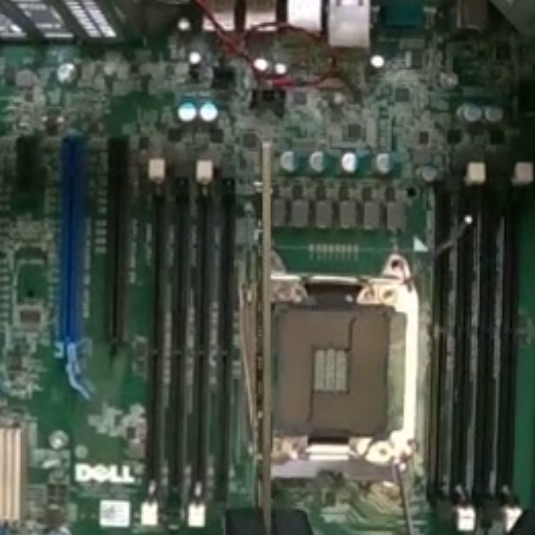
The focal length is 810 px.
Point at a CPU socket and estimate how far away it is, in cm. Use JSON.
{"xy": [343, 328], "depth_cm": 36.4}
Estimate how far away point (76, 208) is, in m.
0.363
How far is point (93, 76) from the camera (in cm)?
36.9
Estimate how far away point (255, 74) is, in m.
0.362
